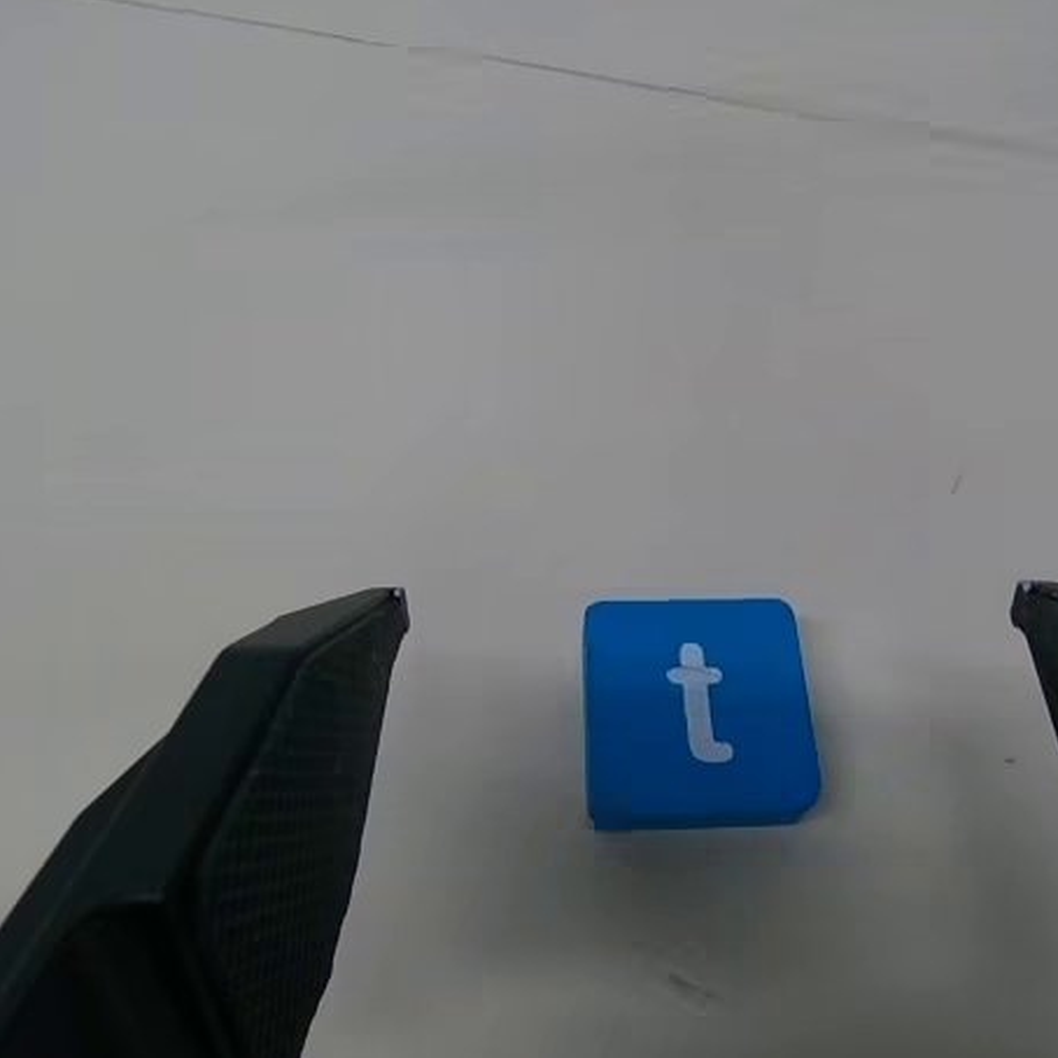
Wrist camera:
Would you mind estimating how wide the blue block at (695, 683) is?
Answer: Maybe 3.2 centimetres.
